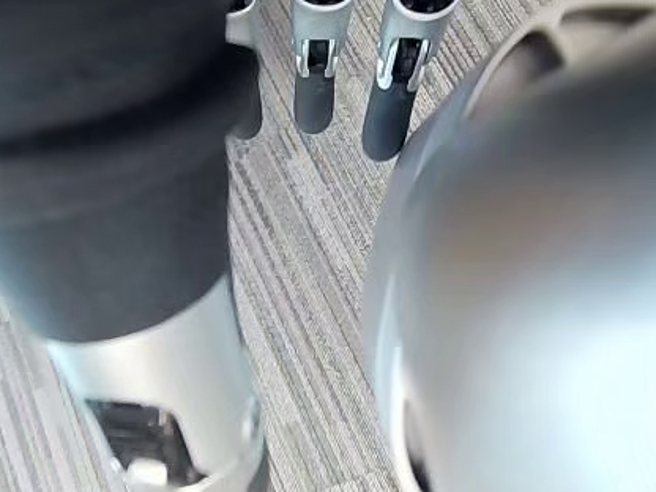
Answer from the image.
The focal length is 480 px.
I need to know if point 235,347 is closer than 3.5 centimeters to the camera.
nope

I need to know if point 40,391 is closer than 50 centimeters to the camera.
nope

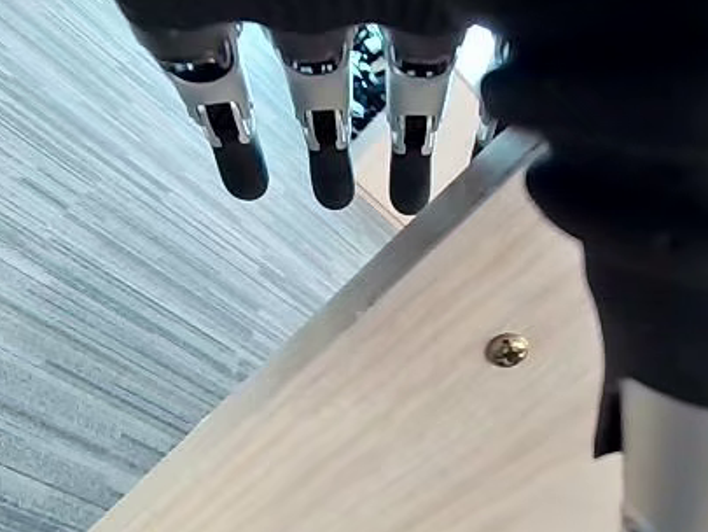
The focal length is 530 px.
I need to know if point 464,412 is closer than 9.5 centimeters to the camera.
nope

I need to know if point 537,188 is closer than 4.9 centimeters to the camera.
nope

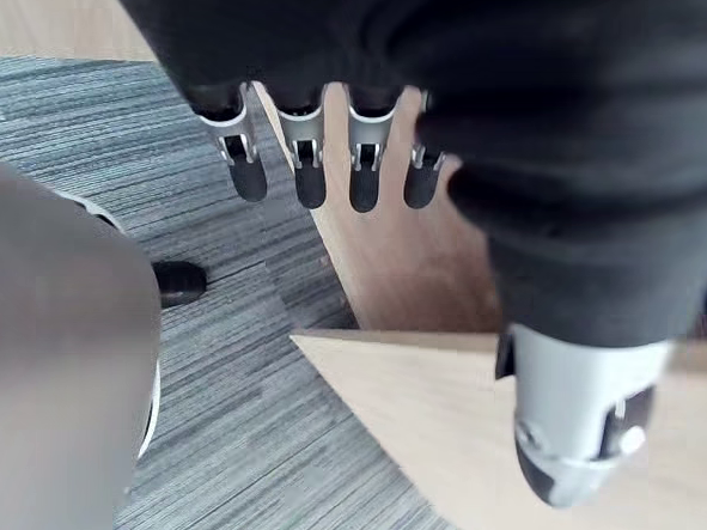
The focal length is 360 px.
I need to know if point 316,200 is closer than 10 centimeters to the camera.
nope

I need to know if point 312,436 is closer than 32 centimeters to the camera.
nope

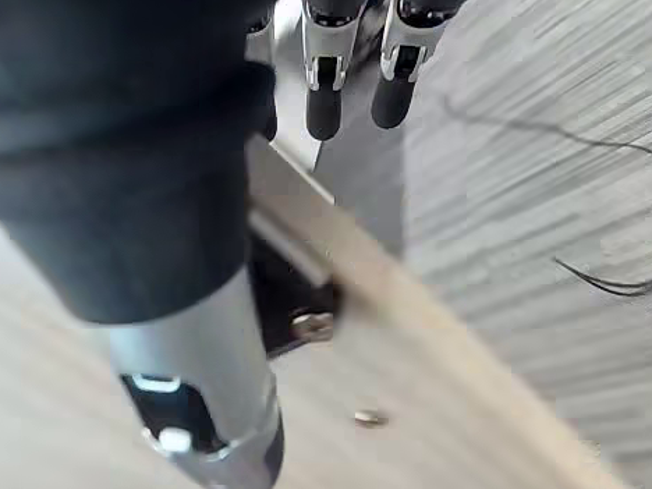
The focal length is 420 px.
I need to know if point 106,443 is closer than 10 centimeters to the camera.
nope

I need to know if point 438,474 is closer than 34 centimeters to the camera.
yep

